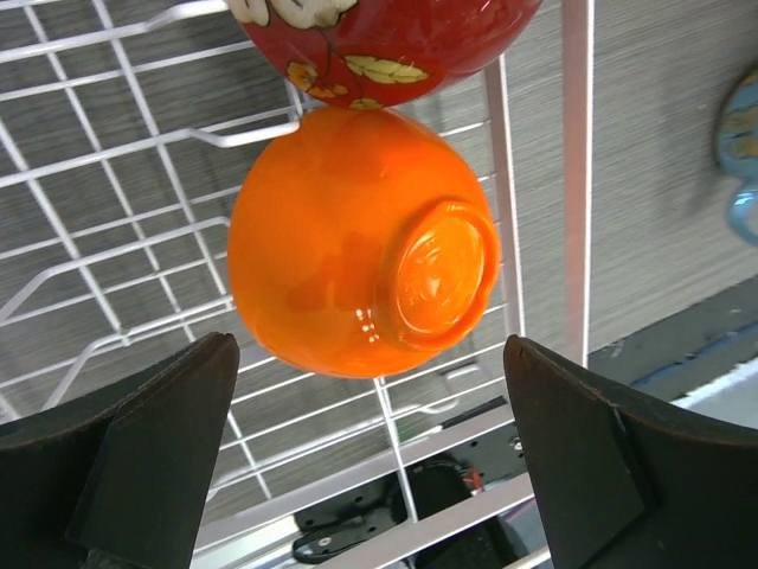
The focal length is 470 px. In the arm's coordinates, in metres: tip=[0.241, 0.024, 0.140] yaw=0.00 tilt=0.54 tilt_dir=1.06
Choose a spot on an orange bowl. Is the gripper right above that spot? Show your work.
Orange bowl: pixel (364, 249)
Where the gripper would land: (361, 329)
Offset right in the image ≈ 0.002 m
Offset up in the image ≈ 0.028 m
Image right, in the arm's axes = (cos(yaw), sin(yaw)) = (cos(0.00), sin(0.00)) = (1.000, 0.000)
Image up, in the arm's axes = (-sin(yaw), cos(yaw)) = (0.000, 1.000)
Move = offset right · image right + offset up · image up = 0.002 · (1.000, 0.000) + 0.028 · (0.000, 1.000) = (0.002, 0.028) m
New position = tip + move = (0.241, 0.024) + (0.002, 0.028) = (0.243, 0.052) m
Distance to move = √(0.002² + 0.028²) = 0.028 m
Lined up (within 0.02 m)? 0.028 ≥ 0.02, so no
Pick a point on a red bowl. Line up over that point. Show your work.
Red bowl: pixel (357, 53)
Where the gripper would land: (361, 329)
Offset right in the image ≈ 0.000 m
Offset up in the image ≈ 0.084 m
Image right, in the arm's axes = (cos(yaw), sin(yaw)) = (cos(0.00), sin(0.00)) = (1.000, 0.000)
Image up, in the arm's axes = (-sin(yaw), cos(yaw)) = (0.000, 1.000)
Move = offset right · image right + offset up · image up = 0.000 · (1.000, 0.000) + 0.084 · (0.000, 1.000) = (0.000, 0.084) m
New position = tip + move = (0.241, 0.024) + (0.000, 0.084) = (0.241, 0.108) m
Distance to move = √(0.000² + 0.084²) = 0.084 m
Lined up already (within 0.02 m)? 0.084 ≥ 0.02, so no
